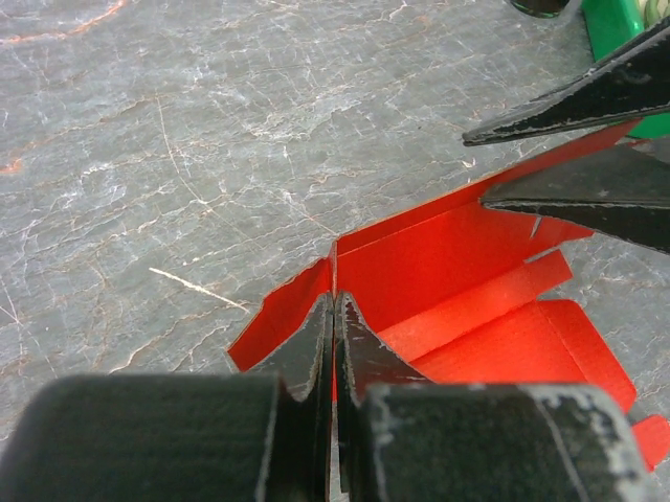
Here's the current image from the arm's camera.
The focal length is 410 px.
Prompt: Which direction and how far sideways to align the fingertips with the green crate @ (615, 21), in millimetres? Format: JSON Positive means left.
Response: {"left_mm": -254}

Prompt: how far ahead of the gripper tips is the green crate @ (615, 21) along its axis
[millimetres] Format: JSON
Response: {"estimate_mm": 317}

